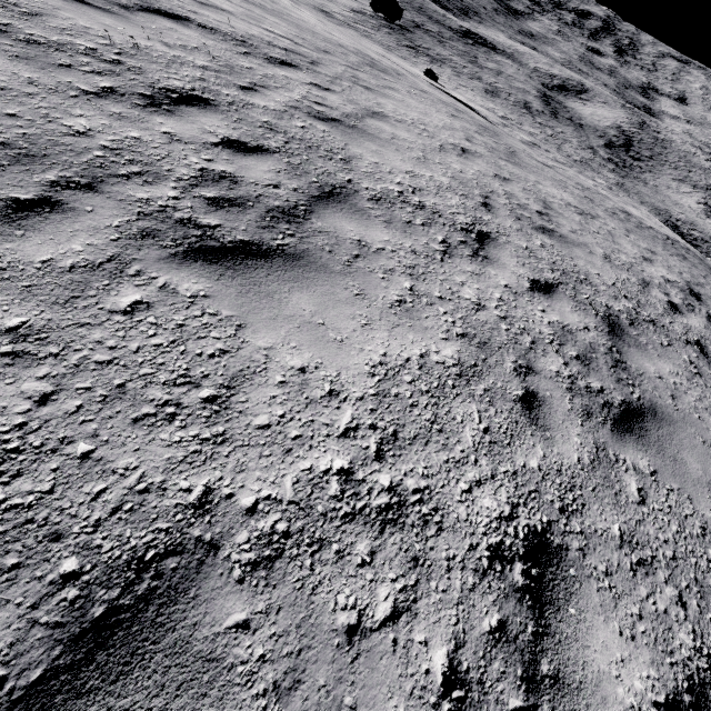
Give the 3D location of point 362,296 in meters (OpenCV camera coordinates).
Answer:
(0.07, -0.54, 3.22)

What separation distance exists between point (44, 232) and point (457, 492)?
325 cm

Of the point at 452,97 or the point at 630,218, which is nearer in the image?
the point at 630,218

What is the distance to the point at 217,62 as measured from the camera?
5637mm

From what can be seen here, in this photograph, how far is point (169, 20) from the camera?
20.7ft

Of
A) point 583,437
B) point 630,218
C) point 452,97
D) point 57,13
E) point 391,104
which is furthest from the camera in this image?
point 452,97

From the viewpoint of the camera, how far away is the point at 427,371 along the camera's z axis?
290cm

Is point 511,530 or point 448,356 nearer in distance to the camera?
point 511,530

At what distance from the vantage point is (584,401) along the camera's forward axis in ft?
11.4

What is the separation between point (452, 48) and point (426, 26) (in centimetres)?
676

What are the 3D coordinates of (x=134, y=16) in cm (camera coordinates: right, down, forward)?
(-357, -549, 575)

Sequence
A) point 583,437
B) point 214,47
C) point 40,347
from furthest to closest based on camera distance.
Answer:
point 214,47 > point 583,437 > point 40,347

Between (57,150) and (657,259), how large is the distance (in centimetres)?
1163

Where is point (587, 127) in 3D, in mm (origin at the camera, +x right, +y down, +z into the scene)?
(40662, -40077, 62406)

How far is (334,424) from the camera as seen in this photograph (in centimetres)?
229

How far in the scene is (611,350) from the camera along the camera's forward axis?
4383 millimetres

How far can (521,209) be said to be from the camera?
6676mm

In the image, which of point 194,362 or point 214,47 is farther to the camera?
point 214,47

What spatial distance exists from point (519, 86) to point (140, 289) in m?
77.7

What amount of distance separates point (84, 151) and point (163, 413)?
105 inches

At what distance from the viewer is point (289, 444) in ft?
6.88

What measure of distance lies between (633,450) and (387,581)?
2.83m

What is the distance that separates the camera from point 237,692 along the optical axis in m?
1.39
